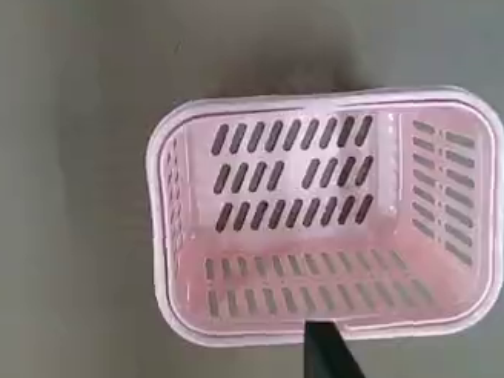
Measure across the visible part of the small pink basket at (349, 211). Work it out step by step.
True size: about 27.2 cm
Edges: (154, 226), (503, 207)
Size in the image = sqrt((503 - 154)^2 + (226 - 207)^2) = 350 px
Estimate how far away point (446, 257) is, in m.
0.530
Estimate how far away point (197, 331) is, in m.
0.468
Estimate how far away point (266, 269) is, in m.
0.579
